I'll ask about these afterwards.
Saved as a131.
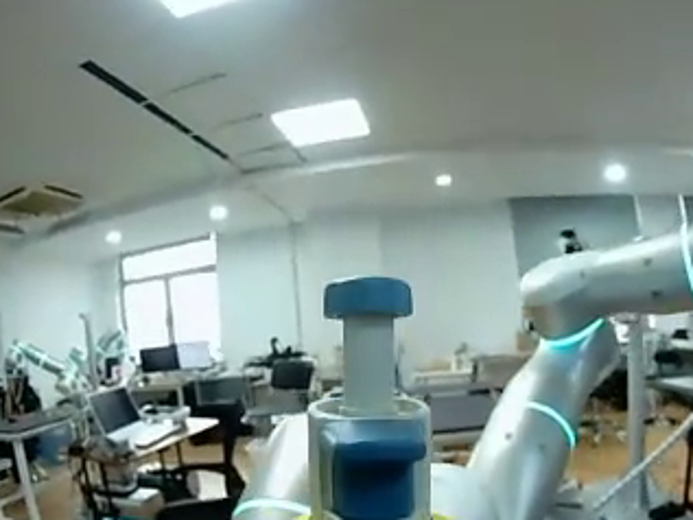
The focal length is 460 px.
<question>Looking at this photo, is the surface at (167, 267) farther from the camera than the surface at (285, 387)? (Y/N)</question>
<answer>Y.</answer>
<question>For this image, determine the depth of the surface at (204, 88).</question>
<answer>~255 cm.</answer>
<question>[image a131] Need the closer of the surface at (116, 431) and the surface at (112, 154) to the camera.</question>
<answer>The surface at (116, 431).</answer>
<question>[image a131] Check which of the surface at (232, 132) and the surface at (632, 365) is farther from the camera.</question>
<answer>The surface at (232, 132).</answer>
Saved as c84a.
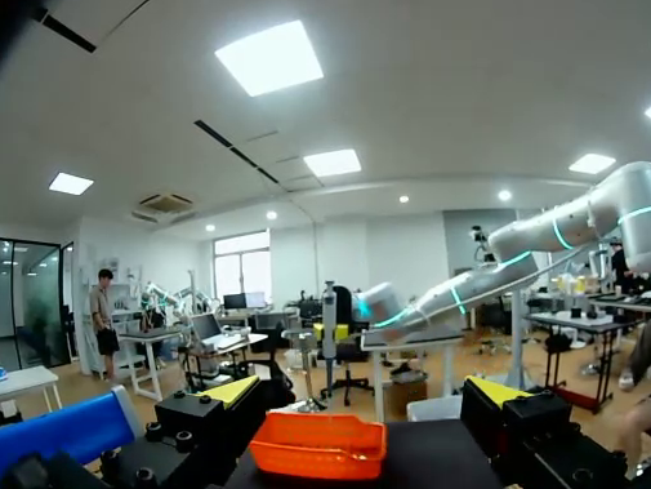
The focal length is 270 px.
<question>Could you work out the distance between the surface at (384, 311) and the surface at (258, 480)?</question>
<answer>~54 cm.</answer>
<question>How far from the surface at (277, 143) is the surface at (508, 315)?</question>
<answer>~402 cm.</answer>
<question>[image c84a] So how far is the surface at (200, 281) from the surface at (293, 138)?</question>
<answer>~451 cm.</answer>
